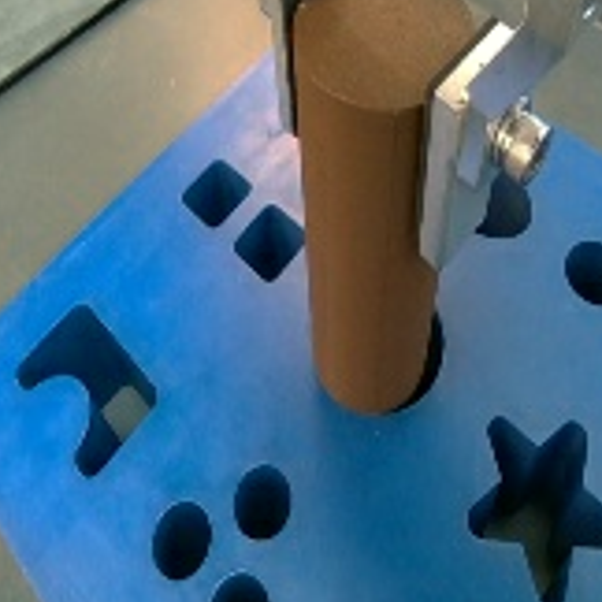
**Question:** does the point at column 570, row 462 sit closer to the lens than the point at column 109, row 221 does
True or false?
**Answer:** true

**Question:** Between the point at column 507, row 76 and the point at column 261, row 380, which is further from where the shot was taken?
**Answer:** The point at column 261, row 380 is further.

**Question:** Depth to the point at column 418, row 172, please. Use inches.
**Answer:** About 4.8 inches.

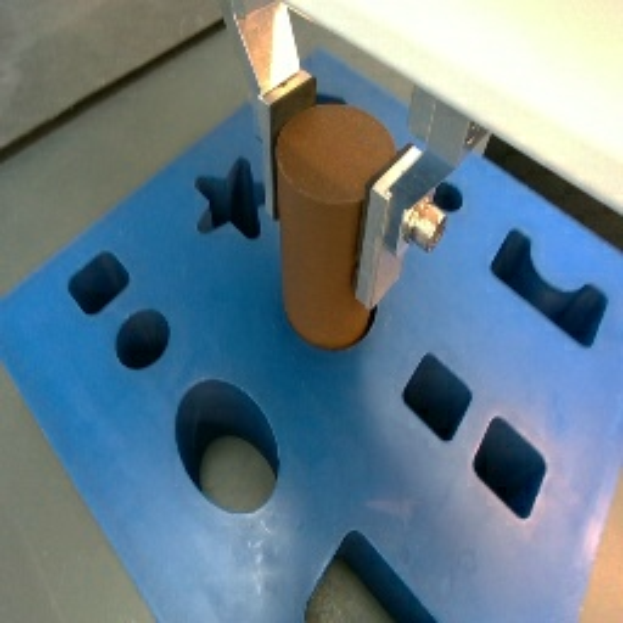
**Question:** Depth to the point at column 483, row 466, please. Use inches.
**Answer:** About 6.8 inches.

